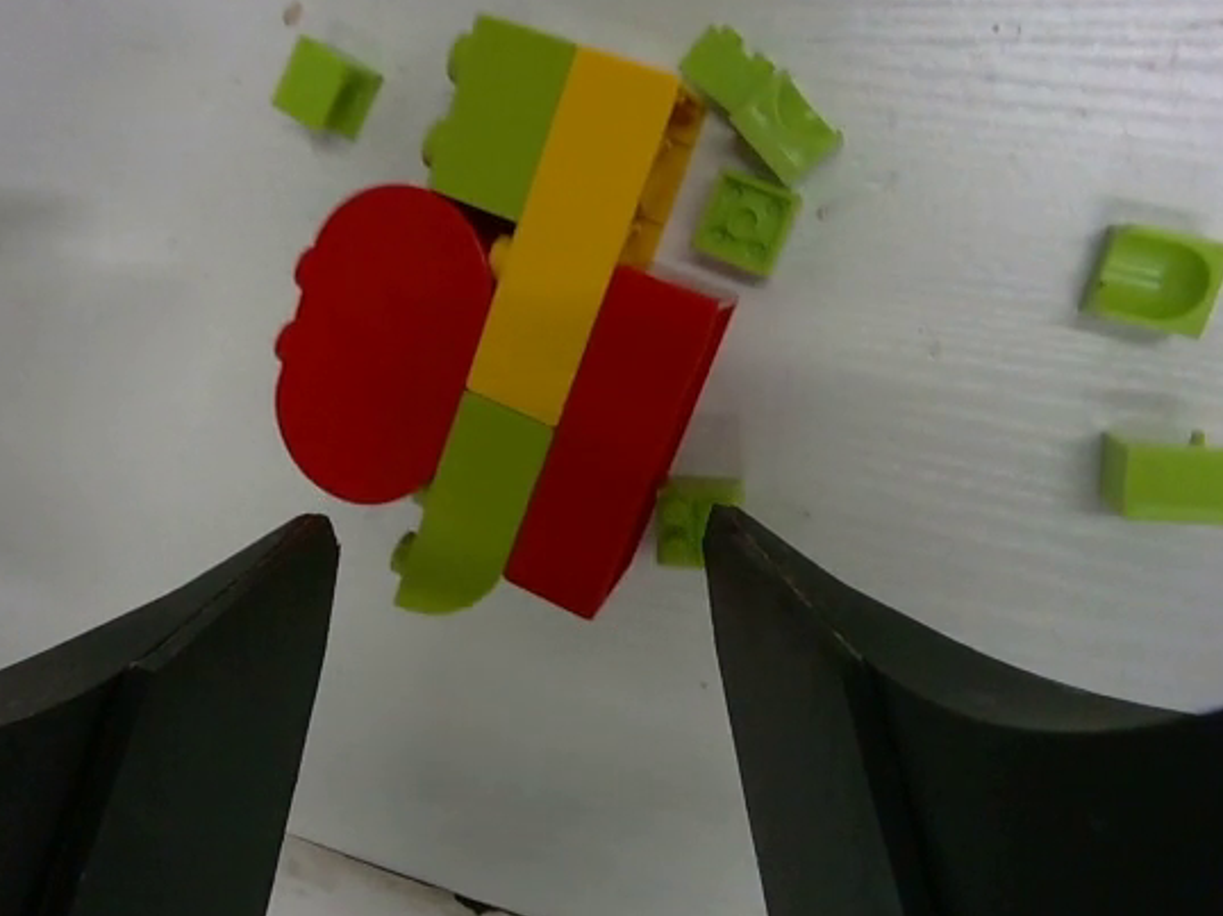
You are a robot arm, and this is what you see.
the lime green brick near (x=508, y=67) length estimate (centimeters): 3.1
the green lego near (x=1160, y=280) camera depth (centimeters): 14.8
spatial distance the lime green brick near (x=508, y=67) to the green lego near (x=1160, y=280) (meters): 0.116
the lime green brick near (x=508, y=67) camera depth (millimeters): 154
